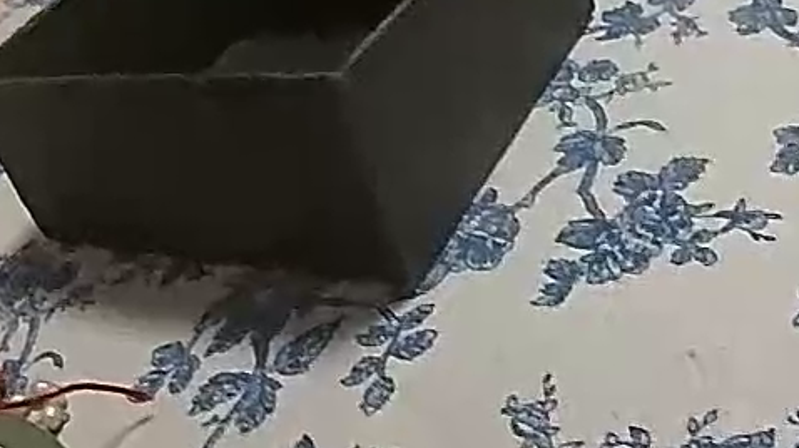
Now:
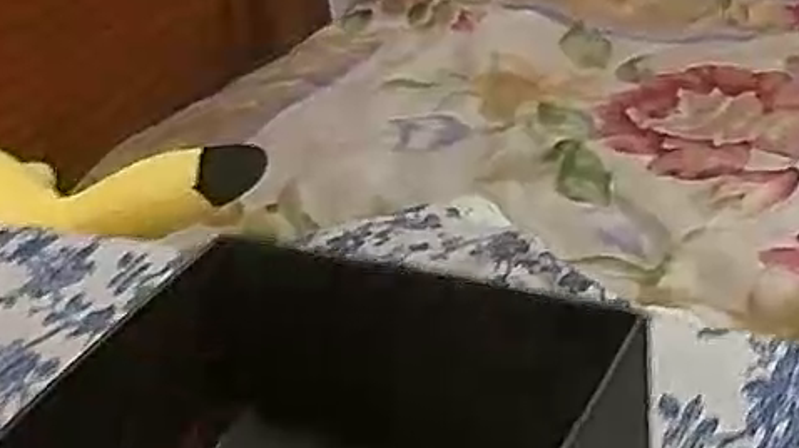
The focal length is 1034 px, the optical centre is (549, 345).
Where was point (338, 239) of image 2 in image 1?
hidden
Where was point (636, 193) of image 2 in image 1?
out of view
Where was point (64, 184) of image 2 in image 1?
hidden
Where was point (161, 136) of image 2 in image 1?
out of view
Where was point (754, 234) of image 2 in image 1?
out of view
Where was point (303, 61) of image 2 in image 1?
out of view
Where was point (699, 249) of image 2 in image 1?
out of view
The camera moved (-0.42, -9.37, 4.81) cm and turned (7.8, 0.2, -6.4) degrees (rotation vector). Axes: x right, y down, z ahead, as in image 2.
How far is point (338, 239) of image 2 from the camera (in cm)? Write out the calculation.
In image 1: hidden, so can't triangulate
Depth by eye ~ 78.3 cm
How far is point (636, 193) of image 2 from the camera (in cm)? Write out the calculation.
In image 1: out of view, so can't triangulate
Depth by eye ~ 95.3 cm
